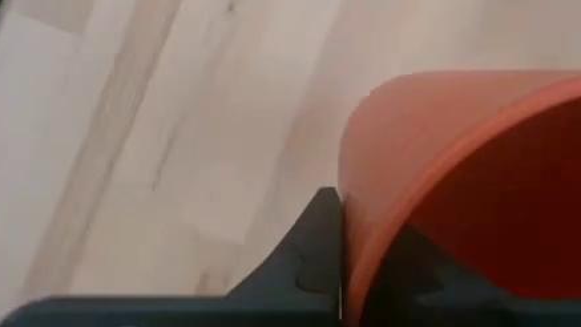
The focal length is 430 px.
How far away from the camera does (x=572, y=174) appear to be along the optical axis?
4.76 inches

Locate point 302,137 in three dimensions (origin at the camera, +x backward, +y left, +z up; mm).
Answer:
(-282, -8, 17)

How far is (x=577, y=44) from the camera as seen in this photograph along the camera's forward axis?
11.60 inches

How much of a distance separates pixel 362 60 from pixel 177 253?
0.569ft

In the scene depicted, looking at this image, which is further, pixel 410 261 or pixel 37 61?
pixel 37 61

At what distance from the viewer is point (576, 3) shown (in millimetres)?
291

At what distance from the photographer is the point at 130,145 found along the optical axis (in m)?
0.271

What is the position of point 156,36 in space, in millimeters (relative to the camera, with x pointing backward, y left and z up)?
(-265, 83, 79)

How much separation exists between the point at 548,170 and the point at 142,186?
227mm

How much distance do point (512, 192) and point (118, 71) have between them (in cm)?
23.0

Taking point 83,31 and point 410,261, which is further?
point 83,31

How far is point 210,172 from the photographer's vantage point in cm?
27.8

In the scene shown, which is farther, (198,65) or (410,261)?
(198,65)

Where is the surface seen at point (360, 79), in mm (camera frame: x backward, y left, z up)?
(-281, -47, 56)

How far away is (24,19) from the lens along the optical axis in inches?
10.07

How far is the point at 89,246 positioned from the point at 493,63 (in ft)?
0.962

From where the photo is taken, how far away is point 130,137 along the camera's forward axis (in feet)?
0.887

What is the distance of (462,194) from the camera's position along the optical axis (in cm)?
12.9

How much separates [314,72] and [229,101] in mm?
58

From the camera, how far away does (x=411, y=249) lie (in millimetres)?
73

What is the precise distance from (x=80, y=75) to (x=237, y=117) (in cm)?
9.8
